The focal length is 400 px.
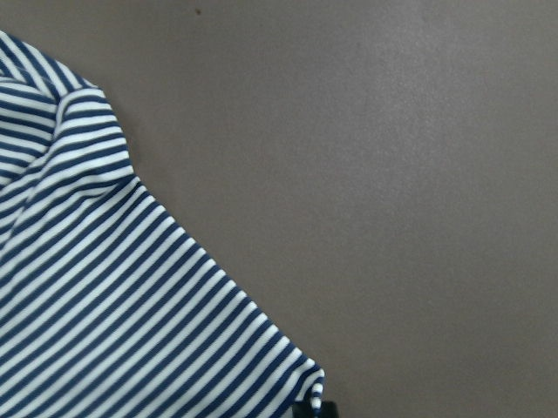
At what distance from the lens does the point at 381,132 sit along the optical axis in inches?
7.04

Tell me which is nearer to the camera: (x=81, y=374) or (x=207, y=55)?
(x=81, y=374)

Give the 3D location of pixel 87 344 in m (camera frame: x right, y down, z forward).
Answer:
(-0.076, 0.054, 0.158)

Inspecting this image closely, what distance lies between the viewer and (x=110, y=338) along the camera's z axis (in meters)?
0.159

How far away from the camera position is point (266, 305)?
0.547 ft

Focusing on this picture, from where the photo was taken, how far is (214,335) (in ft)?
0.528

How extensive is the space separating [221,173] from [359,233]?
0.065 meters

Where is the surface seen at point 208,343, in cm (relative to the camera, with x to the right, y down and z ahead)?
(-2.8, 5.4, 16.0)

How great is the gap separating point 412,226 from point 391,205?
13 millimetres

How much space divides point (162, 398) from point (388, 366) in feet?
0.294

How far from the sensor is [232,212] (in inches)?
6.82

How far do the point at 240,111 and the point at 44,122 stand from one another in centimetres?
8.3

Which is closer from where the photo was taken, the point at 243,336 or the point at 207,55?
the point at 243,336

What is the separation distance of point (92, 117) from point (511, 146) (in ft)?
0.587

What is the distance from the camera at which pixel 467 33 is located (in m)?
0.187

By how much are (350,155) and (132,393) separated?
0.131 metres

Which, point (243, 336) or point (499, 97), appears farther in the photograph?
point (499, 97)

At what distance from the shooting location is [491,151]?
0.177 metres

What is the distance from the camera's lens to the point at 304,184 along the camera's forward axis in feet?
0.575

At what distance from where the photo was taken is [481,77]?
0.600 ft

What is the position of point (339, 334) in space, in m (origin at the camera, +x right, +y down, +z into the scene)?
(0.024, 0.052, 0.164)
